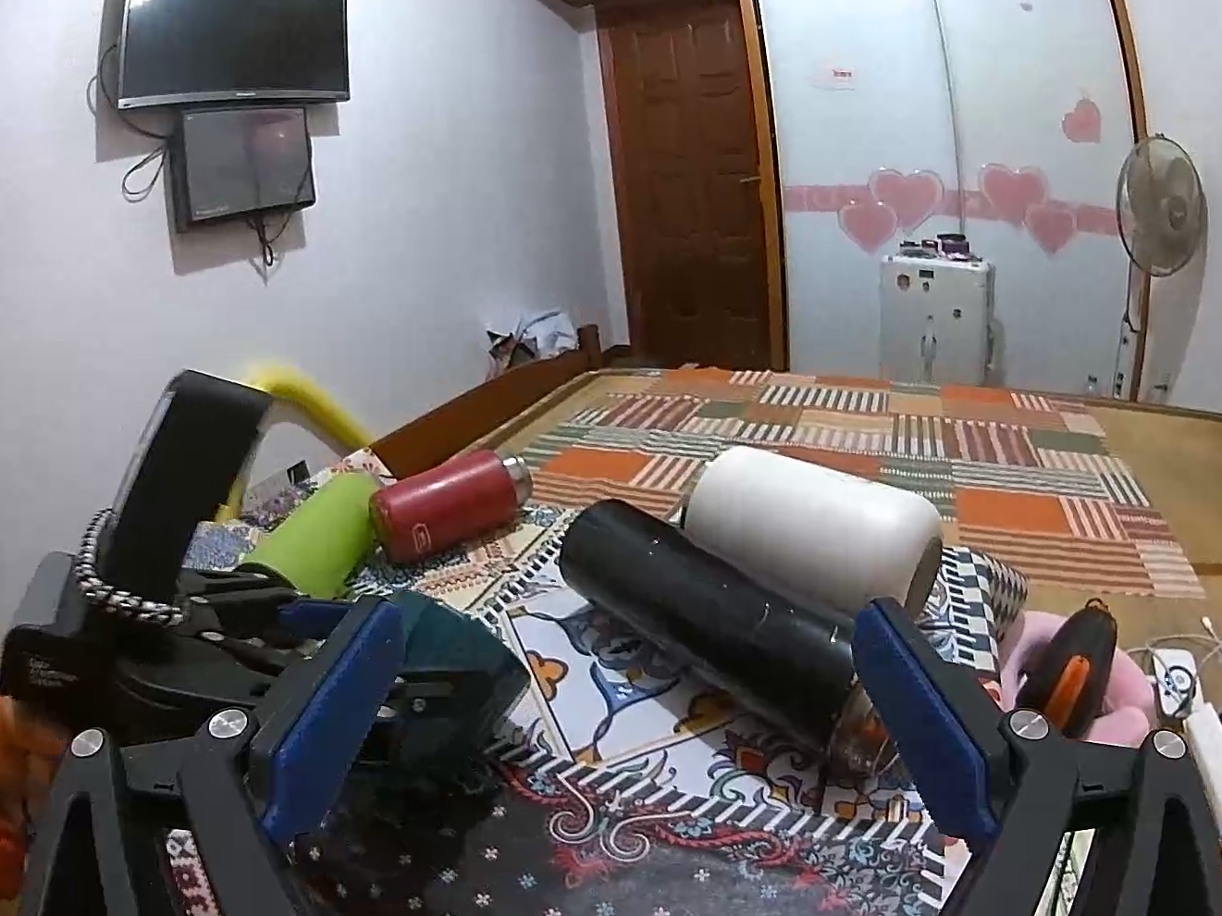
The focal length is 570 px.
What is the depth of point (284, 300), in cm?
128.9
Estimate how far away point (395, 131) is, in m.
1.55
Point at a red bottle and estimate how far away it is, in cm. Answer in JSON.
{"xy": [468, 494], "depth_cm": 42.0}
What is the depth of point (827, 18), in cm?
157.5
